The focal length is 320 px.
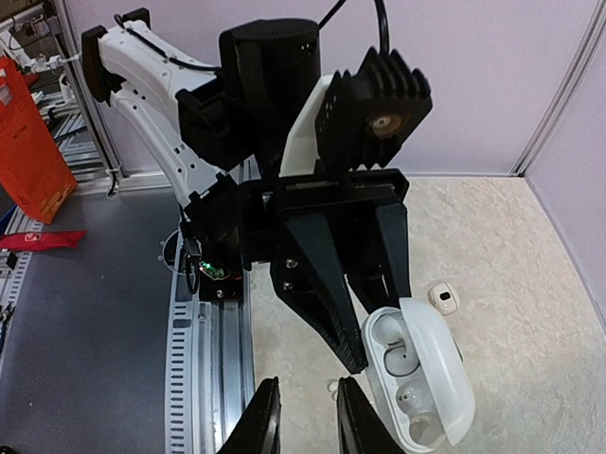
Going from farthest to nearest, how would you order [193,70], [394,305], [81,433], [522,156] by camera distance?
[522,156] → [81,433] → [193,70] → [394,305]

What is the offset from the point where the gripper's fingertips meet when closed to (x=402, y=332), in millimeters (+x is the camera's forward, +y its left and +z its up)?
(29, -39, 9)

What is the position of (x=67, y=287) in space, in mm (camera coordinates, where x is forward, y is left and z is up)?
(463, 423, -110)

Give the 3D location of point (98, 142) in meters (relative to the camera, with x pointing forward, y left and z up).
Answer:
(0.539, 0.409, 0.166)

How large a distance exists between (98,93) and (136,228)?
0.279m

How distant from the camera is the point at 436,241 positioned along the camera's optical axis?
57.5 centimetres

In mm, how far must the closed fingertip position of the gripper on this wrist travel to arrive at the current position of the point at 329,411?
358

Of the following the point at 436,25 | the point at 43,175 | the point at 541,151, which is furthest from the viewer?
the point at 541,151

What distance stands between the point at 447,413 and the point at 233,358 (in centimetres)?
38.2

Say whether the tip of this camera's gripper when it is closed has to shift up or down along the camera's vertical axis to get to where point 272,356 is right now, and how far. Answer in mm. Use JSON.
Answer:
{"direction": "down", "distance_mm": 133}

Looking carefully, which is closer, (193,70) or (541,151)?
(193,70)

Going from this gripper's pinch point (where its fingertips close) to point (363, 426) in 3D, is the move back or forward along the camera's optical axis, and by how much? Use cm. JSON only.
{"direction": "back", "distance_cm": 2.9}

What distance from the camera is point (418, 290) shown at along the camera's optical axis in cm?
51.0

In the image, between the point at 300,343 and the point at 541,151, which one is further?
the point at 541,151

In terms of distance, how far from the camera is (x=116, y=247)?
523mm

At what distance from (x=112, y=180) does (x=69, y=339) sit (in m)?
0.350

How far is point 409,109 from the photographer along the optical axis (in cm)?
11.0

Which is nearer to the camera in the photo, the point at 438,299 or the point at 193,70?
the point at 193,70

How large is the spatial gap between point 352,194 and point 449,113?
1.873 feet

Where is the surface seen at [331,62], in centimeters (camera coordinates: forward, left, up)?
(50.5, -4.7, 27.9)

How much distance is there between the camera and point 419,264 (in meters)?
0.543

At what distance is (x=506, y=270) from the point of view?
543mm

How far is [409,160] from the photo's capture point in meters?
0.709

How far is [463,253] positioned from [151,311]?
55.9 centimetres

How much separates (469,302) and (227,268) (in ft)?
1.341

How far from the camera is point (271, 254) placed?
18.3 centimetres

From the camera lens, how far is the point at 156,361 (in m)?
0.410
